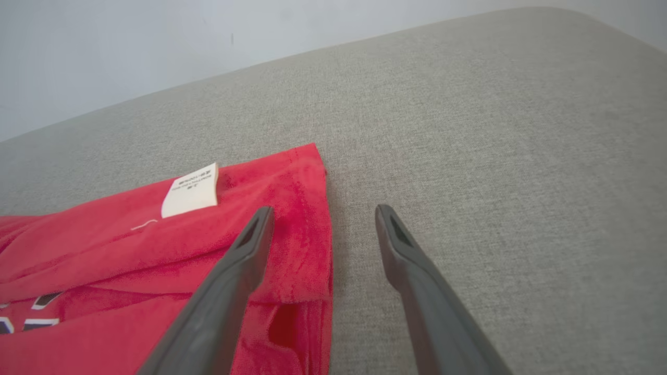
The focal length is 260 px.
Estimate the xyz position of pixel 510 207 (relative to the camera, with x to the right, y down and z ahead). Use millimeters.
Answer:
(86, 0, 124)

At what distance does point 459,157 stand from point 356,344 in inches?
4.50

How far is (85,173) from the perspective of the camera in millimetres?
219

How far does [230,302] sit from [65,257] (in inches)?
5.99

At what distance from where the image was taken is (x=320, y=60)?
0.894ft

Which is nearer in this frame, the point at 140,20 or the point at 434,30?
the point at 434,30

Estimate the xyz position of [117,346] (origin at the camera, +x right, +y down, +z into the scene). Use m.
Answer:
(-0.104, 0.067, 0.117)

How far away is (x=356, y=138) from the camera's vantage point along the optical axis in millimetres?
173

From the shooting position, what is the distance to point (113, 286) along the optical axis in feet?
0.441

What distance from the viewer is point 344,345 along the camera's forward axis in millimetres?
106

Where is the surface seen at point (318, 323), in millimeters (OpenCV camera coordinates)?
(-7, 51, 111)

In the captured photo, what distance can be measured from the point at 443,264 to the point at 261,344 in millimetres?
87

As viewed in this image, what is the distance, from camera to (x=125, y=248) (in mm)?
133

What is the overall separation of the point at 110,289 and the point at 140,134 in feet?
0.556

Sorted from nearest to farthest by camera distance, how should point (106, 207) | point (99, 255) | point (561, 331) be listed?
point (561, 331)
point (99, 255)
point (106, 207)

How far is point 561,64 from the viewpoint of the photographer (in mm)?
187

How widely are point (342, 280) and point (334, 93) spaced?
0.528 ft

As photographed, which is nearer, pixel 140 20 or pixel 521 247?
pixel 521 247

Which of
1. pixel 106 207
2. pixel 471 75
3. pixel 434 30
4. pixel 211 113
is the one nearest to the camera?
pixel 106 207

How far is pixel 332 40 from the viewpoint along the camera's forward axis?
1.448ft

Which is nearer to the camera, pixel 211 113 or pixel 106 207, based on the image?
pixel 106 207

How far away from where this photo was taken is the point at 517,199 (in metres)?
0.126

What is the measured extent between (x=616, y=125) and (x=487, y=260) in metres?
0.123
